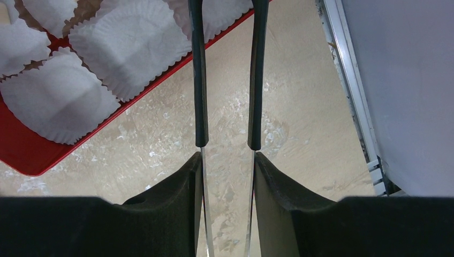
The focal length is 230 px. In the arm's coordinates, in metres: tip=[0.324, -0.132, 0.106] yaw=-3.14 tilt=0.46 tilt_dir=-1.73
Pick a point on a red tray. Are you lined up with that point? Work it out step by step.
Red tray: at (30, 153)
Where the gripper would land: (222, 106)
Gap right in the picture ≈ -0.160 m
Gap up in the picture ≈ -0.020 m
Picture right, in the arm's axes = (cos(yaw), sin(yaw)) = (cos(-3.14), sin(-3.14)) = (-1.000, -0.002)
Picture up, in the arm's axes = (-sin(yaw), cos(yaw)) = (0.002, -1.000)
Move = gap right × picture right + gap up × picture up = -0.160 × (-1.000, -0.002) + (-0.020) × (0.002, -1.000) = (0.160, 0.020) m
New position = tip + move = (0.324, -0.132) + (0.160, 0.020) = (0.484, -0.112) m
Length of the move = √(0.160² + 0.020²) = 0.161 m
Lined up (within 0.02 m)? 0.161 ≥ 0.02, so no
